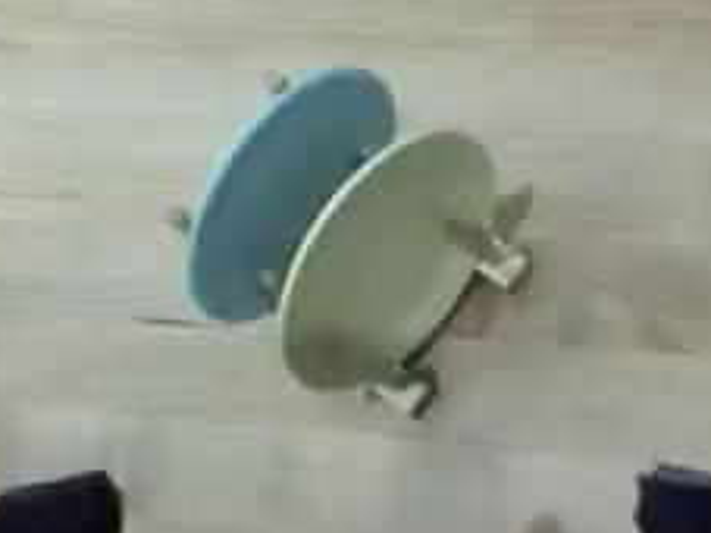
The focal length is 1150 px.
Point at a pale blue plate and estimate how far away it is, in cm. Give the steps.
Location: (289, 177)
Edge pixels: (198, 301), (360, 71)
Span in the image = √((360 − 198)² + (301 − 71)²) = 281 px
Actual span ≈ 10.5 cm
Depth = focal length × actual span ÷ span in the image = 1150 × 10.5 ÷ 281 = 43.0 cm
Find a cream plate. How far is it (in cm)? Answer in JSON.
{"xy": [386, 252], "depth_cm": 43.7}
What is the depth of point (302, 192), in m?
0.435
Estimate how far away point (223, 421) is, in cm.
52.0
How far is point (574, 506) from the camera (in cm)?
47.4
